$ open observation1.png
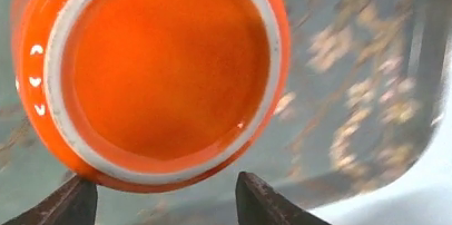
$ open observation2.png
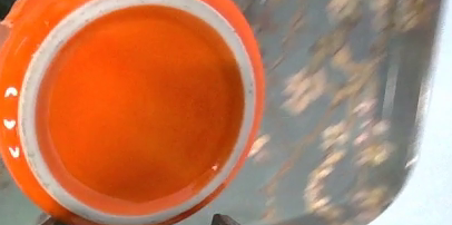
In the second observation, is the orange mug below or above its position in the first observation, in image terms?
below
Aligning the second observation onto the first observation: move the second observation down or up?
up
